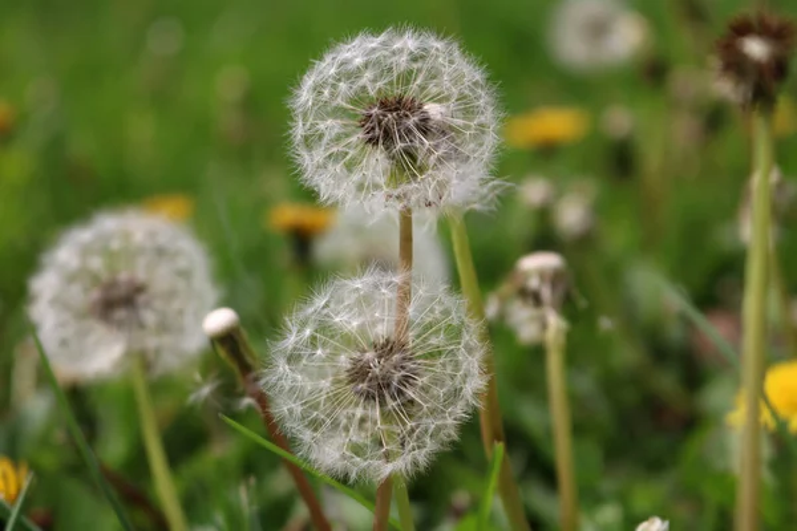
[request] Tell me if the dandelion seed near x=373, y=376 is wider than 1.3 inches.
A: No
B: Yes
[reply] B
